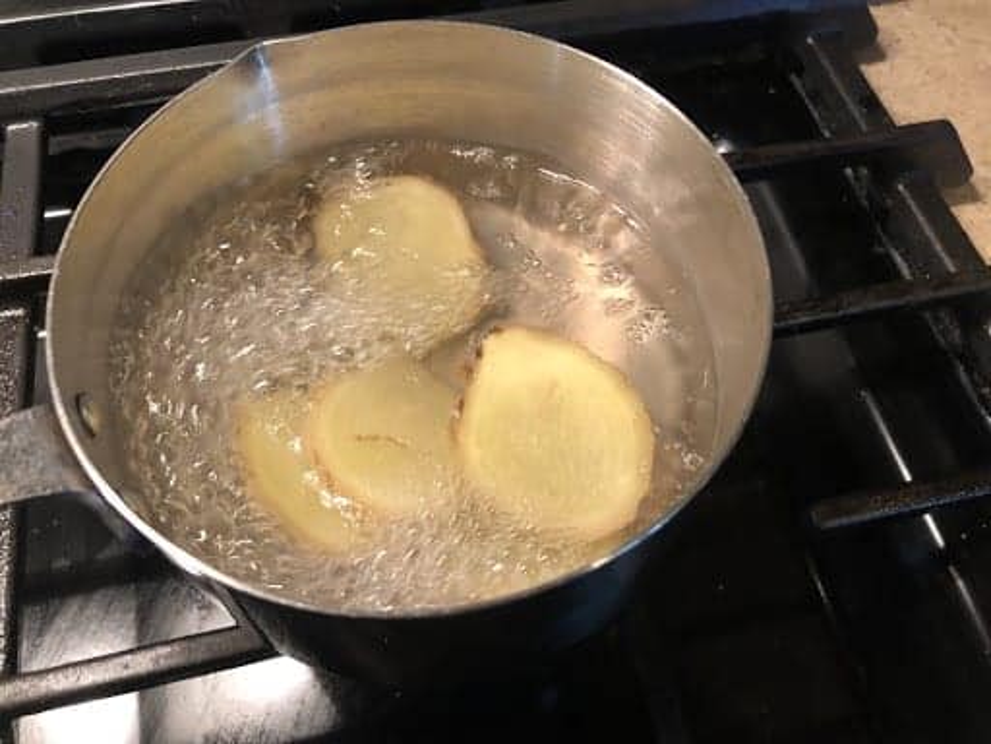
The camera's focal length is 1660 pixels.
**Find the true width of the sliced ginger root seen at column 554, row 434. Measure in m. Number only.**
0.038

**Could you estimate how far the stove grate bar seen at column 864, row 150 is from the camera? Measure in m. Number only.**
0.385

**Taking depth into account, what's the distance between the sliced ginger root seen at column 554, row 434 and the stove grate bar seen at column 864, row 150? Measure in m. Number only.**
0.107

